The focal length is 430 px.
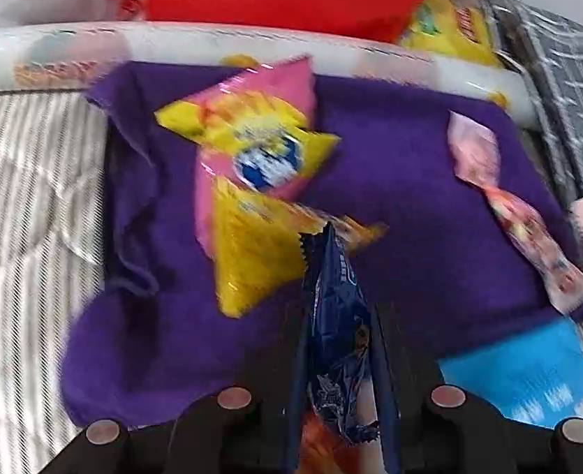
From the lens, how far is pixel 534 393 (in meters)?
0.19

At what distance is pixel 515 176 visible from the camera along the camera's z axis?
0.33 m

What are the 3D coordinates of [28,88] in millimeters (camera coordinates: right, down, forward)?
(-187, -98, 246)

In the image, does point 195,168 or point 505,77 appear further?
point 505,77

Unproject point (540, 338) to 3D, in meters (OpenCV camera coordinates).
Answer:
(0.141, 0.061, 0.213)

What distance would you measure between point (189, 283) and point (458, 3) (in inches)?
17.07

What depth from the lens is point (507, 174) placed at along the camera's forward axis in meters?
0.33

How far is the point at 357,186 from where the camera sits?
29.8 centimetres

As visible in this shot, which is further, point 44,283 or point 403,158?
point 403,158

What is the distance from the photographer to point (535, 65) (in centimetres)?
35.1

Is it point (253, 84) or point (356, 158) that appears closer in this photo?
point (253, 84)

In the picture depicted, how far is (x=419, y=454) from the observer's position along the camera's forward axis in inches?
2.54

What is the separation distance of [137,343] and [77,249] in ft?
0.24

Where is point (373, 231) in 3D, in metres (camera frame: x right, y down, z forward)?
(0.042, -0.003, 0.216)

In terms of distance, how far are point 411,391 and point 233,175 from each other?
17.2 cm

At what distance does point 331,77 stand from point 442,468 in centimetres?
28.5

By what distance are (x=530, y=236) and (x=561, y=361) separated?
0.11 m

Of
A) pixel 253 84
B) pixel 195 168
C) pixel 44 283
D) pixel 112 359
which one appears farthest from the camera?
pixel 195 168

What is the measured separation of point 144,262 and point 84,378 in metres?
0.07

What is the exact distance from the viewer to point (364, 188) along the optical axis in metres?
0.30

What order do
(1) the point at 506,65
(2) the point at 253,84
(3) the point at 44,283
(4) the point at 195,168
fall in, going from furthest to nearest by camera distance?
(1) the point at 506,65 → (4) the point at 195,168 → (2) the point at 253,84 → (3) the point at 44,283

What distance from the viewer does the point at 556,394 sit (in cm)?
19.5

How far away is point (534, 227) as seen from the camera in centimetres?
28.7
